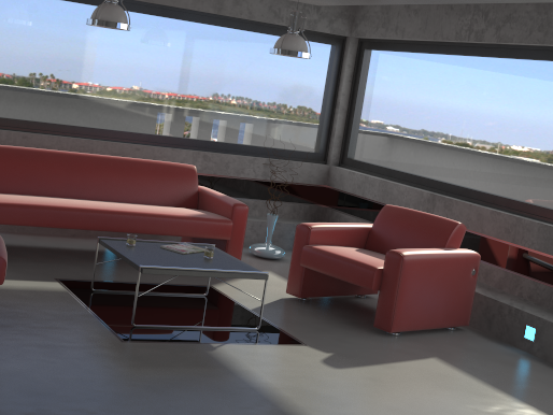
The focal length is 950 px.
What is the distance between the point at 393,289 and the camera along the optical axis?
751 centimetres

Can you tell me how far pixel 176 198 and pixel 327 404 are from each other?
13.4 ft

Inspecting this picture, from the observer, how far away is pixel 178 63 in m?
10.2

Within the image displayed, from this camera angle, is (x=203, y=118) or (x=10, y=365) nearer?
(x=10, y=365)

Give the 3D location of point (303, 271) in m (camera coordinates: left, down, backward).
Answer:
(-0.23, 0.54, -8.20)

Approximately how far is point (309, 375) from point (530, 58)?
4.07 m

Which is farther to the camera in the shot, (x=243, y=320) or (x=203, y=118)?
(x=203, y=118)

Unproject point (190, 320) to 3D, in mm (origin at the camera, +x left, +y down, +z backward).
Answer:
(631, 835, -7036)

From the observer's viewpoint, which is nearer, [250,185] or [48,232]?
[48,232]

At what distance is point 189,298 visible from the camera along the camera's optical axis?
7.73 meters

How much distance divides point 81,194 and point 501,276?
387 cm

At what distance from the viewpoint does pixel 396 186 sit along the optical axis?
397 inches

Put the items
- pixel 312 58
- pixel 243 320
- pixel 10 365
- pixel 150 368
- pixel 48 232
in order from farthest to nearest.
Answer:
pixel 312 58 → pixel 48 232 → pixel 243 320 → pixel 150 368 → pixel 10 365

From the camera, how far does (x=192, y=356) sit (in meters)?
6.16

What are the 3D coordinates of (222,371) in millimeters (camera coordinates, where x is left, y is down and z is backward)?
(340, 1016, -5963)

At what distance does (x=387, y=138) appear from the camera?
417 inches

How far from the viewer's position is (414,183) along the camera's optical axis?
32.9ft

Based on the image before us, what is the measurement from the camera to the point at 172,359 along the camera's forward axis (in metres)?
6.02

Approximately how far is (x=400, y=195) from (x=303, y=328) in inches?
119

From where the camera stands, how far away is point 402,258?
24.5 ft

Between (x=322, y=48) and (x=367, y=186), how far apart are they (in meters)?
1.73

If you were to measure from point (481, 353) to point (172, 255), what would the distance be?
248 centimetres

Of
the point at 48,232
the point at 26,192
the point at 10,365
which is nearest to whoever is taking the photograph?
the point at 10,365
